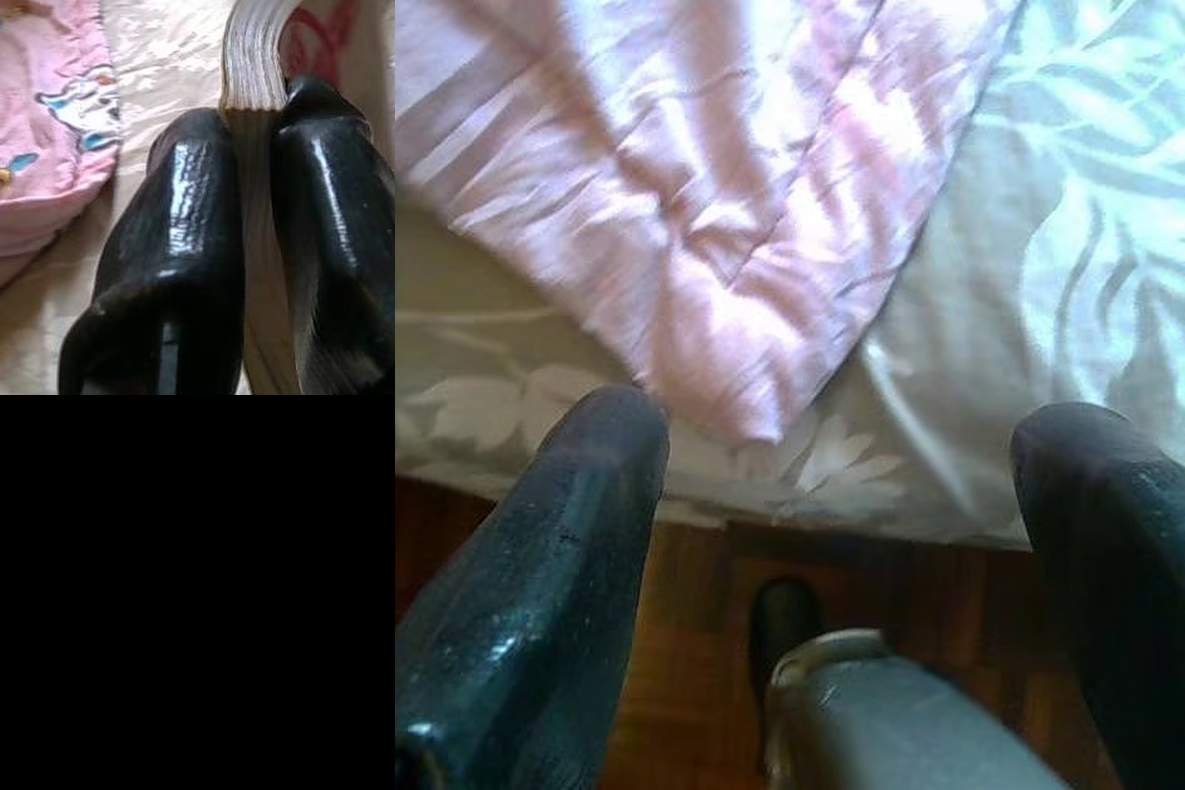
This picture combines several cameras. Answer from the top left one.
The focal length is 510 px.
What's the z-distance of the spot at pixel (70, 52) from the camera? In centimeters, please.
87.0 cm
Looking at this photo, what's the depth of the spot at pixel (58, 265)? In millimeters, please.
575 mm
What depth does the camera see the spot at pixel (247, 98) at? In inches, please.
3.1 in
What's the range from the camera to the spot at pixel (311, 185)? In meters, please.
0.065 m
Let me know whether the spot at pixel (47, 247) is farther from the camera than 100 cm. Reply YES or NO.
NO
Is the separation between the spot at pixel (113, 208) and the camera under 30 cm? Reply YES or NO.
NO
